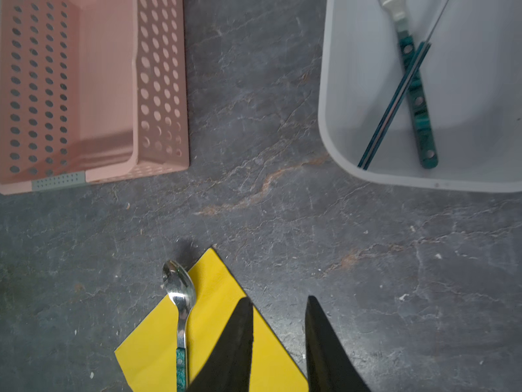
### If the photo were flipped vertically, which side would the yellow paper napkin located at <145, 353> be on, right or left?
left

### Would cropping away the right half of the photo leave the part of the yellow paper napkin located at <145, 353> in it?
yes

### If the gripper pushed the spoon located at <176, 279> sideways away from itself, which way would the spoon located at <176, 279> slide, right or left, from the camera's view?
left

